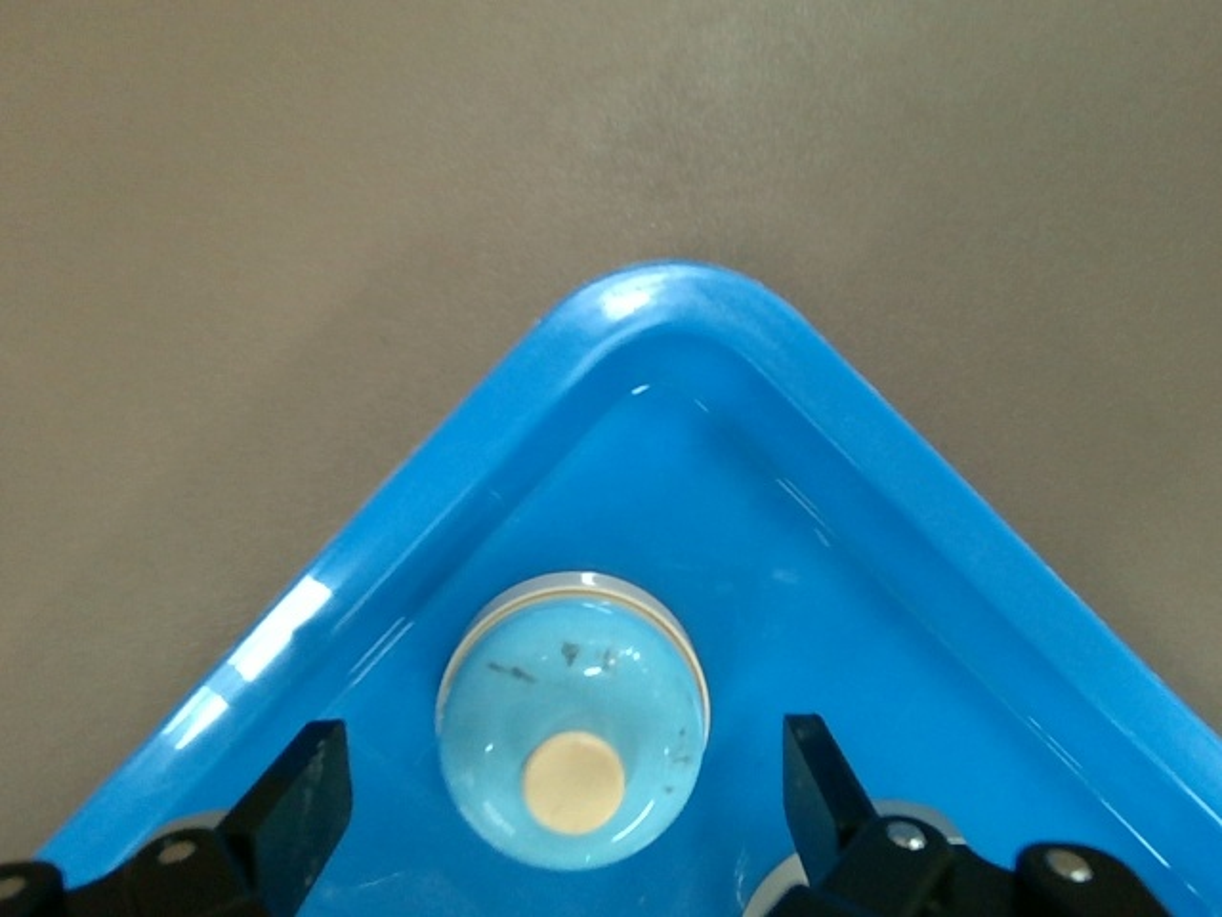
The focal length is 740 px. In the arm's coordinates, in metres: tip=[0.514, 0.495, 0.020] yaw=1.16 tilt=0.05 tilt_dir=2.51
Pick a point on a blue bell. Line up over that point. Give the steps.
Blue bell: pixel (573, 721)
Where the gripper would land: (566, 730)
Error right in the image ≈ 0.003 m
Error up in the image ≈ 0.009 m
Image right, in the arm's axes = (cos(yaw), sin(yaw)) = (cos(1.16), sin(1.16)) = (0.399, 0.917)
Image up, in the arm's axes = (-sin(yaw), cos(yaw)) = (-0.917, 0.399)
Move = error right × image right + error up × image up = 0.003 × (0.399, 0.917) + 0.009 × (-0.917, 0.399) = (-0.007, 0.006) m
New position = tip + move = (0.514, 0.495) + (-0.007, 0.006) = (0.507, 0.501) m
Distance to move = √((-0.007)² + 0.006²) = 0.009 m
Lined up before the move (within 0.02 m)? 0.009 < 0.02, so yes
